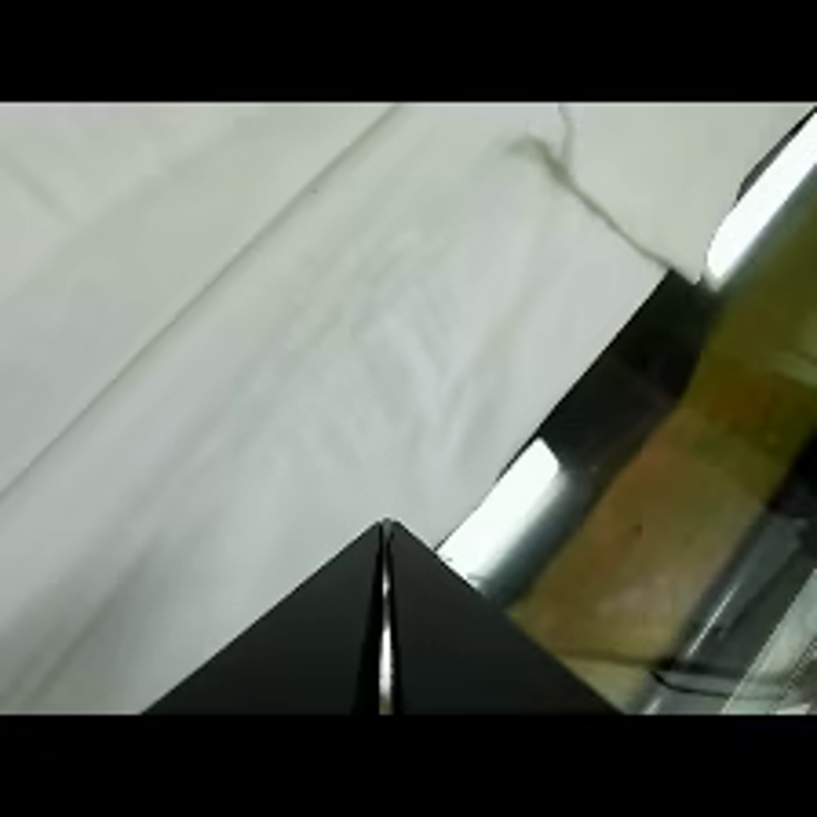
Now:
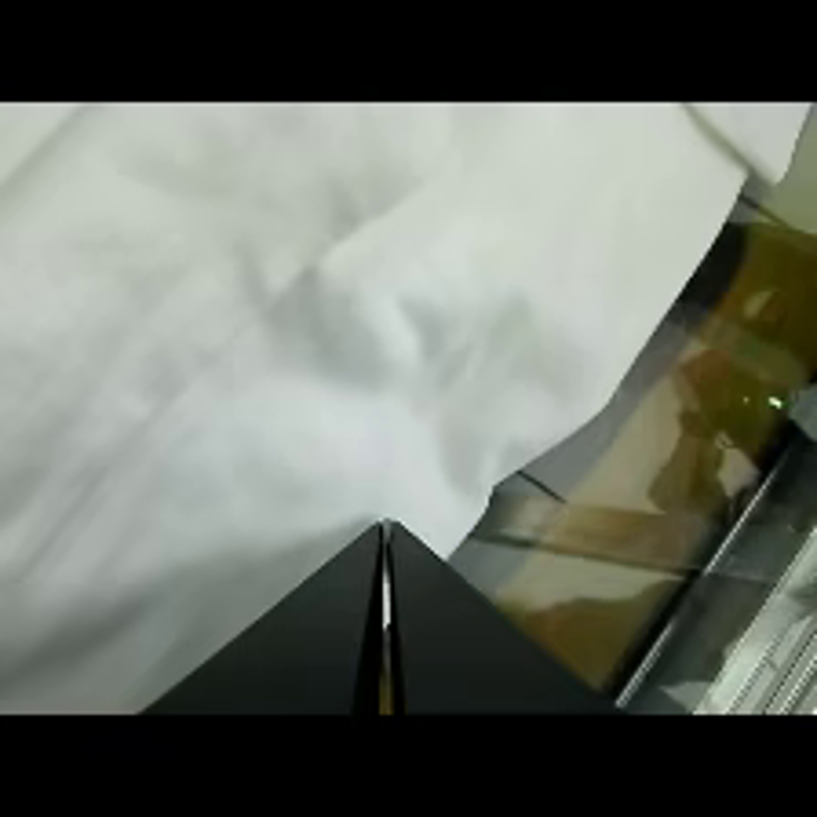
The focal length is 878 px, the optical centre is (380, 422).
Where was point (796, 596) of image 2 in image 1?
[784, 671]
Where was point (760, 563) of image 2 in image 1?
[746, 638]
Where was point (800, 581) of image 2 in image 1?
[785, 658]
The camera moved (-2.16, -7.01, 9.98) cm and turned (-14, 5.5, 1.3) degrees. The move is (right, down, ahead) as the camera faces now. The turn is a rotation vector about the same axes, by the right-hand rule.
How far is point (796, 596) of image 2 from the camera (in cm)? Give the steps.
Match in image 1: (784, 671)
Lens distortion: small
With the camera's turn undone = (784, 671) rotated by (14, -5.5, -1.3) degrees = (676, 437)
Parallax in y = 437 - 596 = -159 px
Pixels from centre = 437 - 422 = 15 px
Depth = (focal length * move down - pixels from centre * move ahead) / parallax = (878 * (-7.01) - 15 * 9.98) / (-159) = (-6154.78 - 149.7) / (-159) = -6304.48 / (-159) = 39.7 cm
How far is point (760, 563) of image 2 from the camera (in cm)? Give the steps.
Match in image 1: (746, 638)
Lens distortion: small
With the camera's turn undone = (746, 638) rotated by (14, -5.5, -1.3) degrees = (644, 409)
Parallax in y = 409 - 563 = -154 px
Pixels from centre = 409 - 422 = -13 px
Depth = (focal length * move down - pixels from centre * move ahead) / parallax = (878 * (-7.01) - (-13) * 9.98) / (-154) = (-6154.78 - (-129.74)) / (-154) = -6025.04 / (-154) = 39.1 cm
